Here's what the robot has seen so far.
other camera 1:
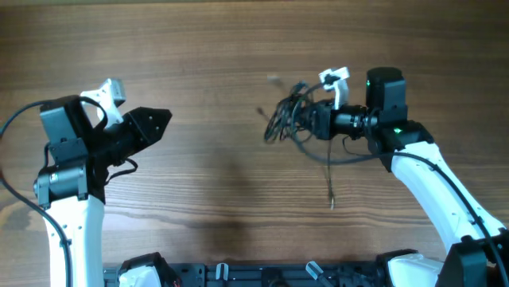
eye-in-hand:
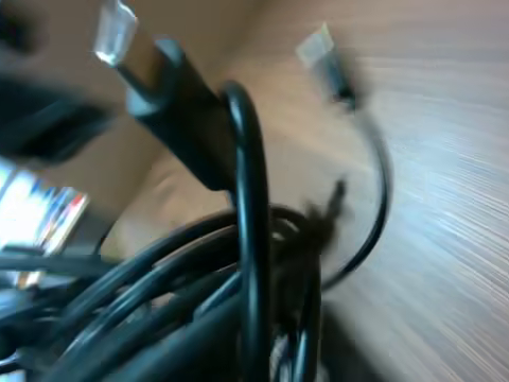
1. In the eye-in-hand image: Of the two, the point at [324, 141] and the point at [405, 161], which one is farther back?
the point at [324, 141]
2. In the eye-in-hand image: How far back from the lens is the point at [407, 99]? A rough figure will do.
34 cm
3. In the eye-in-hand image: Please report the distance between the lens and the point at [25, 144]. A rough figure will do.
28 cm
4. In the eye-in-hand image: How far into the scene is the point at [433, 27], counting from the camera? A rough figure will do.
35 cm
